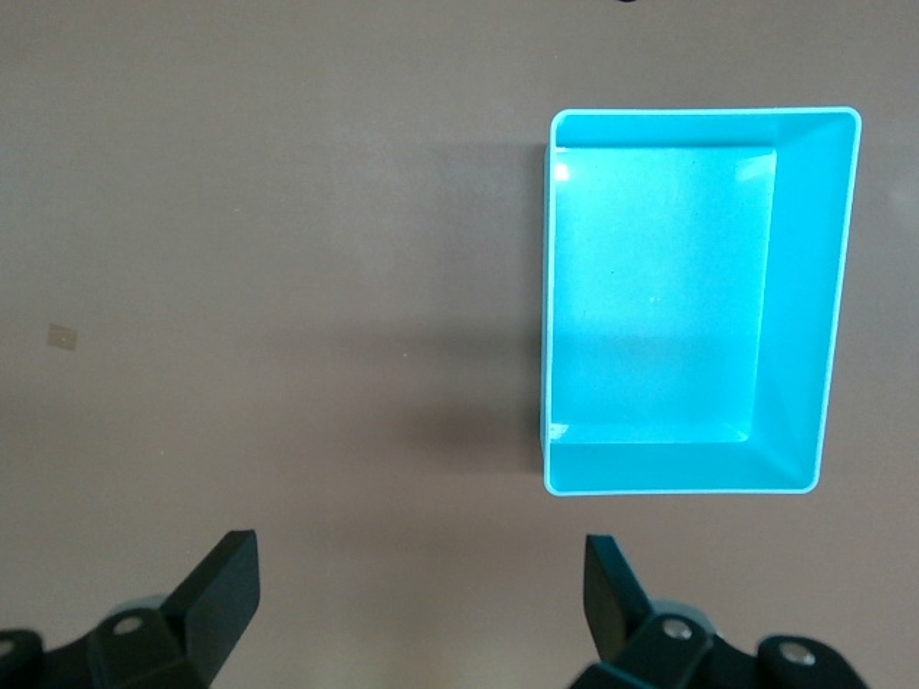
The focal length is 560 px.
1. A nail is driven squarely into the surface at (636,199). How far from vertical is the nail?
1 degree.
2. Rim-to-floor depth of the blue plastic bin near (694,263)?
9.5 centimetres.
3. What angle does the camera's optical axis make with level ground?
80 degrees.
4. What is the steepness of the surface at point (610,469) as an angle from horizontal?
88 degrees.
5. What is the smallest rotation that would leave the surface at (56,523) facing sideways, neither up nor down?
90 degrees.
